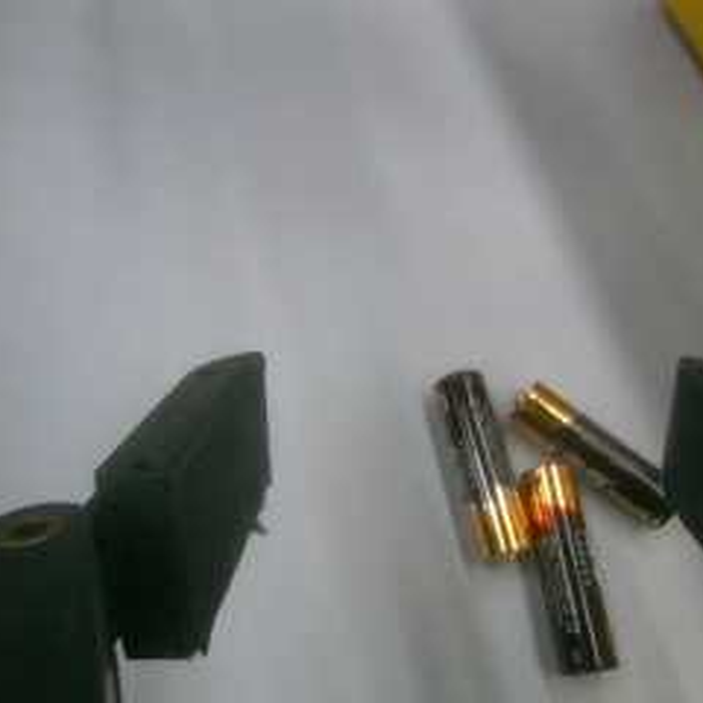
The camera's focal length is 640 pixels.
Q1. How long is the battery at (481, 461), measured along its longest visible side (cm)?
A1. 4.9 cm.

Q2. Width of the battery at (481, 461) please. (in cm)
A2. 1.3 cm.

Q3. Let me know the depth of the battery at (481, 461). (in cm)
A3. 16.1 cm.

